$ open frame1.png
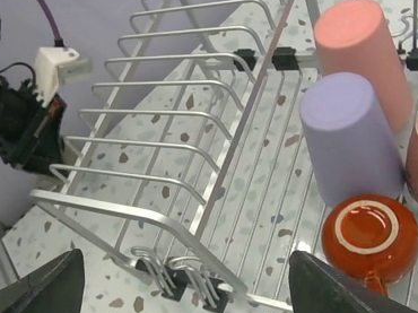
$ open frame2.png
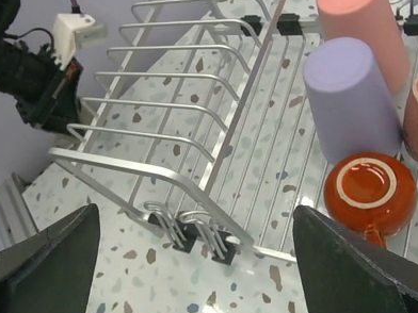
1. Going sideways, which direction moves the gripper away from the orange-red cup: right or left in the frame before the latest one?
left
